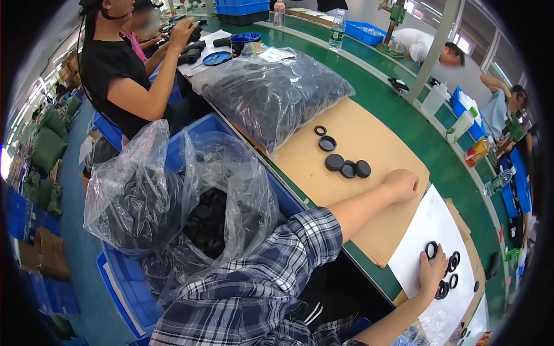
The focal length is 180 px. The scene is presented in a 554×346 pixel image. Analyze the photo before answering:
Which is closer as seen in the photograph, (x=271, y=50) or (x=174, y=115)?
(x=271, y=50)

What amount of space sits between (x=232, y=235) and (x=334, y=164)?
0.978 feet

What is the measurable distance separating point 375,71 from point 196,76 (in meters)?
0.751

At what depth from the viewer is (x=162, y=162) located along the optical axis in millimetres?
353

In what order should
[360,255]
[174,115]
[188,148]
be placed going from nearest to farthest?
[360,255]
[188,148]
[174,115]

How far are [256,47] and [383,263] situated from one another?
0.758 metres

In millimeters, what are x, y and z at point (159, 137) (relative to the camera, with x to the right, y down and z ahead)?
(-295, -101, 383)

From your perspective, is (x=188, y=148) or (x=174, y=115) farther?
(x=174, y=115)

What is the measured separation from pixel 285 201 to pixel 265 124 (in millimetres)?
181

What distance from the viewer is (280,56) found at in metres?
0.355

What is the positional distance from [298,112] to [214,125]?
0.943 ft

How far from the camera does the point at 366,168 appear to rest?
365mm

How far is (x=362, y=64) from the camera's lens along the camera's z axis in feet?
2.072

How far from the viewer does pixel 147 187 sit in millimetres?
348

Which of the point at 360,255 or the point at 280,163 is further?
the point at 280,163

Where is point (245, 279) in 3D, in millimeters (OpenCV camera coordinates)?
(-31, 116, 174)

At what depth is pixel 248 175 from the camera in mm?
380

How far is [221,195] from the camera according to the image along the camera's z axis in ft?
1.713

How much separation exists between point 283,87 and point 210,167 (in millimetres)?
316

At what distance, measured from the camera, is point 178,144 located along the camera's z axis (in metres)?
0.460

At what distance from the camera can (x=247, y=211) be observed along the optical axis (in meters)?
0.405

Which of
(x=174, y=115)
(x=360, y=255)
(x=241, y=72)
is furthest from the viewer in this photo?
(x=174, y=115)

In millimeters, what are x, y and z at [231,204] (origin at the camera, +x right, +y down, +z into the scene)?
(-108, 74, 444)
